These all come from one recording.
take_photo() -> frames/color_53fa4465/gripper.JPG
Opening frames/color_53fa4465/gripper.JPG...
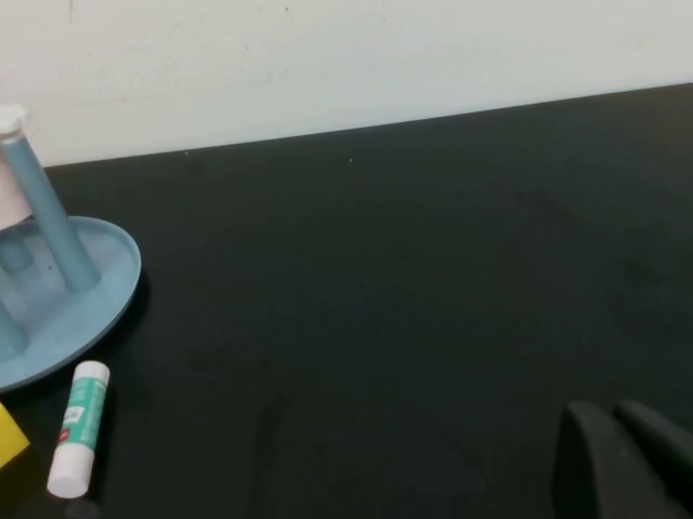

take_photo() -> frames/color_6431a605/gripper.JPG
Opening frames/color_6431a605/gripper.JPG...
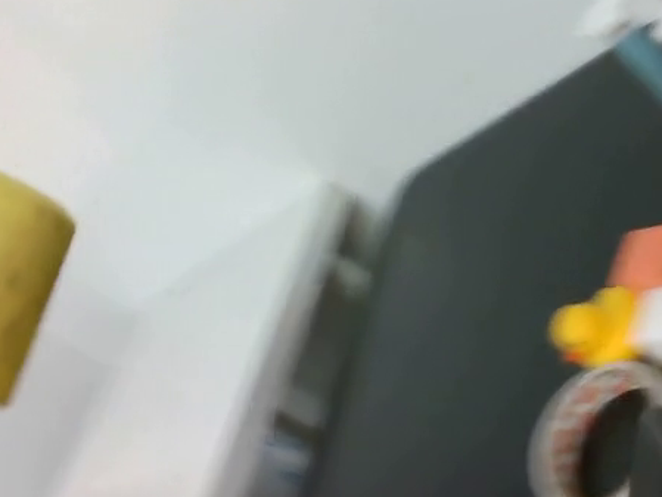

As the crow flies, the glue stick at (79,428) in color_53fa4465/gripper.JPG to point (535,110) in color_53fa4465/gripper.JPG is 0.440 m.
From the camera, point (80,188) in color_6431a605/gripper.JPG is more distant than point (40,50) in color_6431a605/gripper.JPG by 0.178 m.
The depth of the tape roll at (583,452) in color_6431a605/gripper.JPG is 0.459 m.
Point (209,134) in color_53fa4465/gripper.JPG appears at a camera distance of 0.577 m.
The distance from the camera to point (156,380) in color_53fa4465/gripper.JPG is 0.376 m.
